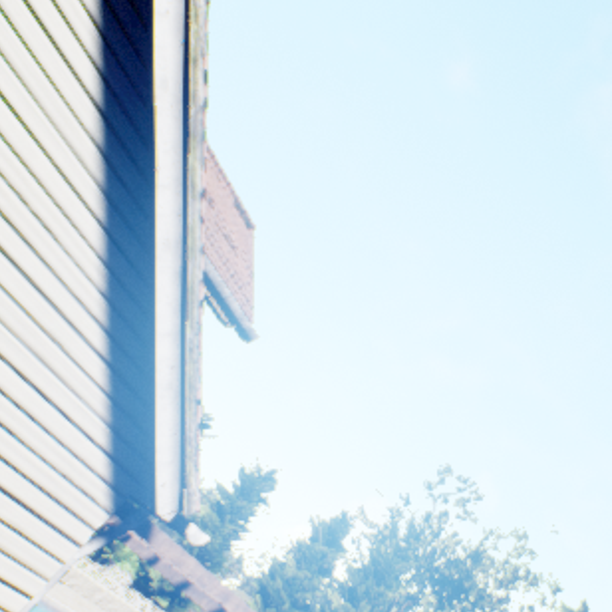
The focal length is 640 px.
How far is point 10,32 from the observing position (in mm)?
4479

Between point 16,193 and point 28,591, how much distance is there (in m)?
2.94

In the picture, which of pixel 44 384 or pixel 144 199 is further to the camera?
pixel 144 199

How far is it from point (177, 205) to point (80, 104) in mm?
851

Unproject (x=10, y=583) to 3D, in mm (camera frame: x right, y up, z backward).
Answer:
(-2210, -2133, -4836)

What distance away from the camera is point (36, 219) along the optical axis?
184 inches

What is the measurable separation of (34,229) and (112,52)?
51.4 inches

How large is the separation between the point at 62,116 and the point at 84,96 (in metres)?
0.21

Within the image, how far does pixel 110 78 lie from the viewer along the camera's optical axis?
4.90 metres

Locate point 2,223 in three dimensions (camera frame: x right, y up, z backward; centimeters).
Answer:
(-190, 46, -455)

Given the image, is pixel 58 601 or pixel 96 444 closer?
pixel 96 444

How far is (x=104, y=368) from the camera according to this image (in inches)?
201

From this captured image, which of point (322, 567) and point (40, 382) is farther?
point (322, 567)

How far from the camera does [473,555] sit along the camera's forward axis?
41644 mm

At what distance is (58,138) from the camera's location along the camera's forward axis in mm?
4718

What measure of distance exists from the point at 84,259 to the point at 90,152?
2.38 feet

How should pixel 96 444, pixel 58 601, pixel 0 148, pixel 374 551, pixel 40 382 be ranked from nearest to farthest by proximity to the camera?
pixel 0 148
pixel 40 382
pixel 96 444
pixel 58 601
pixel 374 551

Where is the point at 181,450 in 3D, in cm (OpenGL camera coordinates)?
(-97, -120, -515)

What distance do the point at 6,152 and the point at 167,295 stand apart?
128 cm

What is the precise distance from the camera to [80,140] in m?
4.81

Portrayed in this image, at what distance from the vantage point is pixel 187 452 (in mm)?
5105

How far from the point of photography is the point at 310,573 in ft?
118

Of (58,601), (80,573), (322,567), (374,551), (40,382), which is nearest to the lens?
(40,382)
